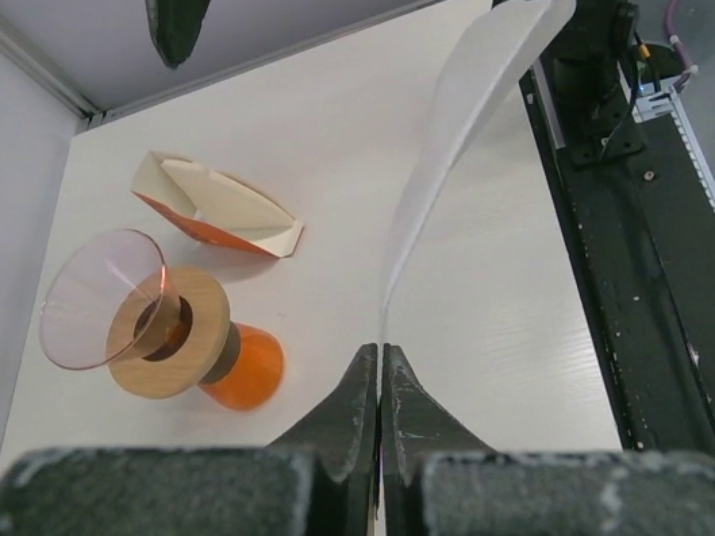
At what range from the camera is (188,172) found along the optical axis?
0.597m

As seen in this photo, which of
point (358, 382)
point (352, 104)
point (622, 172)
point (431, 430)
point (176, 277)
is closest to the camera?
point (431, 430)

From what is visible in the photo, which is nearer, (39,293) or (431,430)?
(431,430)

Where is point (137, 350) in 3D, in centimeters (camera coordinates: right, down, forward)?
(-16.5, 6.2, 40.2)

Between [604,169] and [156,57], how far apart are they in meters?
0.721

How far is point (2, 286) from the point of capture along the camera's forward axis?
73.7 cm

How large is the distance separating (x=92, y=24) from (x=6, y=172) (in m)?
0.257

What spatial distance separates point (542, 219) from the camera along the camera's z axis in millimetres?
532

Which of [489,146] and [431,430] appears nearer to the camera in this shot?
[431,430]

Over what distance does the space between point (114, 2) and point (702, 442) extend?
0.916m

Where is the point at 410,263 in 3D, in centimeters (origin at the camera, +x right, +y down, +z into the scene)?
(5.7, -0.4, 56.4)

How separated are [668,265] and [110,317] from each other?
0.493 m

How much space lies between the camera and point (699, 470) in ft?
0.106

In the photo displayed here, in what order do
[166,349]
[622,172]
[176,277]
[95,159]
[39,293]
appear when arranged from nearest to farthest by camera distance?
[166,349] → [176,277] → [622,172] → [39,293] → [95,159]

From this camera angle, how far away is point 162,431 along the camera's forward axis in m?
0.587

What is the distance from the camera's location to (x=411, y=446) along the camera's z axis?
7.9 cm

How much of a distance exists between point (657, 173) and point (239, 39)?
65.6 cm

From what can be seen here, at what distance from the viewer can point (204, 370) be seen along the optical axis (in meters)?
0.437

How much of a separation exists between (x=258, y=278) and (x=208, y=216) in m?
0.109

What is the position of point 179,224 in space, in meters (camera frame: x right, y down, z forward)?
(-0.206, -0.049, 0.627)

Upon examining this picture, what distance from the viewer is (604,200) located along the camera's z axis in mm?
513

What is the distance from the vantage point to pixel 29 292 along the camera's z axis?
77.2cm

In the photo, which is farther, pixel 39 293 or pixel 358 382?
pixel 39 293
